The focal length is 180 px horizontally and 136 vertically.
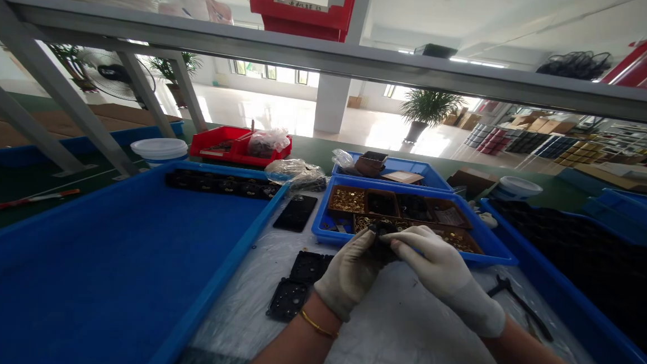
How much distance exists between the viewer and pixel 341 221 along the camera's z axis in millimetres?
481

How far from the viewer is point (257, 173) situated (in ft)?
1.834

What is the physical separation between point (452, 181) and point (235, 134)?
107.3 centimetres

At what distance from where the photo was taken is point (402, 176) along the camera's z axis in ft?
2.203

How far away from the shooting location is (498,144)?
440.1 cm

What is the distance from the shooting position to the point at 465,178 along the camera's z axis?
0.717 m

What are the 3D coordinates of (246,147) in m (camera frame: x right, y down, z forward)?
(-0.299, -0.178, 0.712)

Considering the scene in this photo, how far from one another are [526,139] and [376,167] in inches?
303.87

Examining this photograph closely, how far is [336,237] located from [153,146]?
2.157 feet

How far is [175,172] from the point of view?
559 millimetres

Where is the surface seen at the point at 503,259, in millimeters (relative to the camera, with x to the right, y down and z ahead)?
(385, 219, 344)

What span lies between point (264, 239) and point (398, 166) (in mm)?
672

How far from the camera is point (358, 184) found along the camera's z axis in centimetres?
57.0

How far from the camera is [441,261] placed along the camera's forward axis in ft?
0.675

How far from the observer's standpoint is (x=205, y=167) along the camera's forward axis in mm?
566

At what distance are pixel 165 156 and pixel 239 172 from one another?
9.81 inches

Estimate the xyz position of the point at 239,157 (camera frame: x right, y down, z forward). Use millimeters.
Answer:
(-306, -118, 672)
